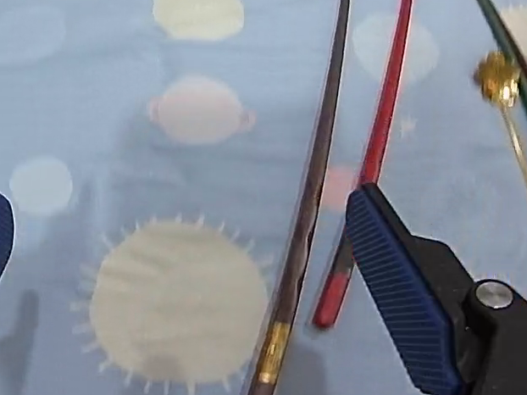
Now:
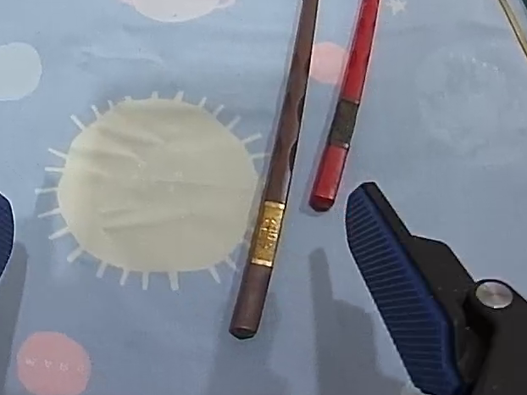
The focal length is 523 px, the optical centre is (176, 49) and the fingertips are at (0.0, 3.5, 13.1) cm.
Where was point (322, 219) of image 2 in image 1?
[323, 338]
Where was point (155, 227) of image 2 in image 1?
[175, 342]
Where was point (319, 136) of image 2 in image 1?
[325, 261]
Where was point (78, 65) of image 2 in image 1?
[106, 184]
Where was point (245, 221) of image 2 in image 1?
[255, 338]
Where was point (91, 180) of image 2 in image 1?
[120, 298]
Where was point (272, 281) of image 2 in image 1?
[276, 391]
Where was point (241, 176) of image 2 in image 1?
[254, 298]
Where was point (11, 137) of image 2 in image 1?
[44, 249]
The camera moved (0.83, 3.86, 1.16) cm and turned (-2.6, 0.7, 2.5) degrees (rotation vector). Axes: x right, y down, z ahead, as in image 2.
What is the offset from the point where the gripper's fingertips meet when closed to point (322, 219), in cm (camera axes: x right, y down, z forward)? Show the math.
Match in image 1: (323, 338)
Lens distortion: too large to triangulate
Estimated depth ≈ 14.8 cm
Right of the camera ≈ 4.4 cm
Down from the camera ≈ 5.2 cm
From the fingertips = (right, down, depth) − fingertips = (4.4, 5.2, 14.8) − (0.0, 3.5, 13.1) = (4.4, 1.7, 1.7) cm
Between the fingers? no
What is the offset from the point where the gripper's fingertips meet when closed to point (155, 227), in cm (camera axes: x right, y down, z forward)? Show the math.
Match in image 1: (175, 342)
Lens distortion: too large to triangulate
Estimated depth ≈ 14.8 cm
Right of the camera ≈ -0.6 cm
Down from the camera ≈ 5.3 cm
From the fingertips = (right, down, depth) − fingertips = (-0.6, 5.3, 14.8) − (0.0, 3.5, 13.1) = (-0.6, 1.8, 1.7) cm
Between the fingers? no
